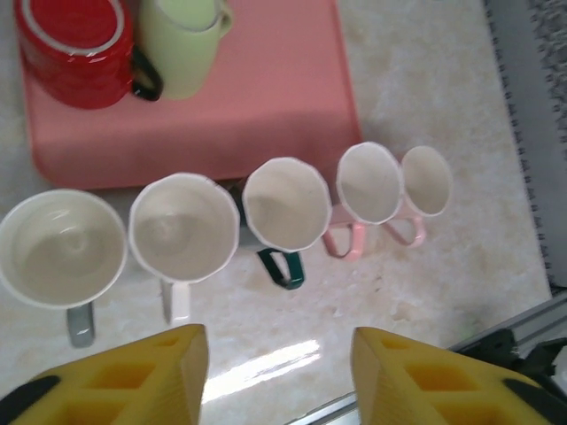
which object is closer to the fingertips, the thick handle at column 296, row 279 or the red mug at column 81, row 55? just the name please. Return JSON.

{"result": "thick handle"}

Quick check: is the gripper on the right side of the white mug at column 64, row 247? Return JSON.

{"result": true}

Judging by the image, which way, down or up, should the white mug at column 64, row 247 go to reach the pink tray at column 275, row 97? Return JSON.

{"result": "up"}

